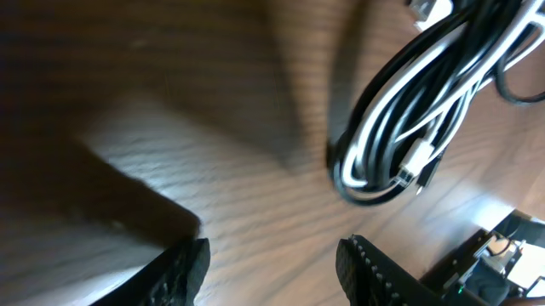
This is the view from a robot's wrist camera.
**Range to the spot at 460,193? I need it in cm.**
The depth is 30.0 cm.

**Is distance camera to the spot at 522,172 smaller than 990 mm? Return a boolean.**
True

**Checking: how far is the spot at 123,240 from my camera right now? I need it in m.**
About 0.081 m from the camera.

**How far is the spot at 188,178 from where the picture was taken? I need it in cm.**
8.5 cm.

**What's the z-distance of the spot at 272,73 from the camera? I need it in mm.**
Roughly 86 mm from the viewpoint.

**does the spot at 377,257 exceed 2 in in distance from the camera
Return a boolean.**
True

